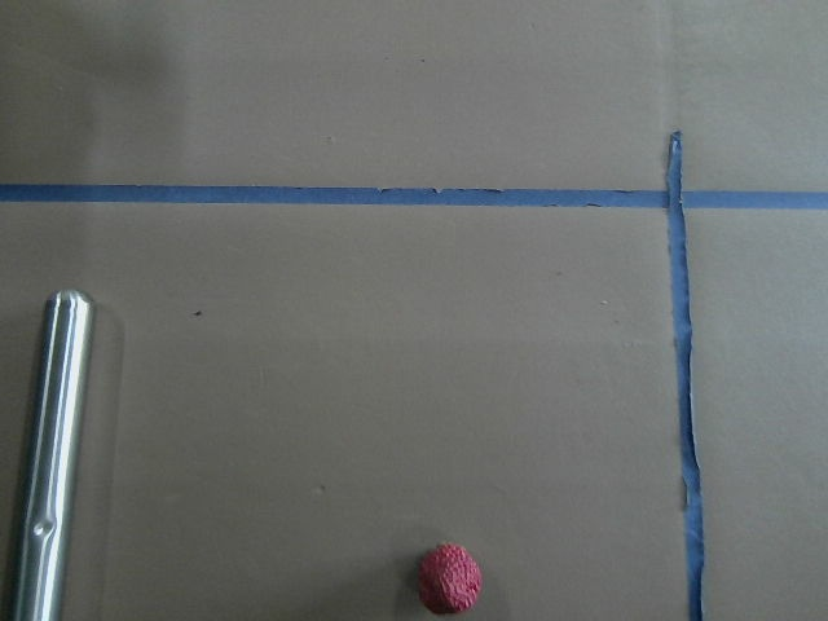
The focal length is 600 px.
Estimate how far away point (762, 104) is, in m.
0.345
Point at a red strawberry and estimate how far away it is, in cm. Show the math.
Pixel: (449, 572)
Edges: (419, 578), (480, 578)
Size in pixels = 480 - 419 = 61 px
Actual size ≈ 2.9 cm
Depth = focal length * actual size / size in pixels = 600 * 2.9 / 61 = 28.5 cm
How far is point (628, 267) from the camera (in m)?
0.331
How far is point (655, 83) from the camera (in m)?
0.346
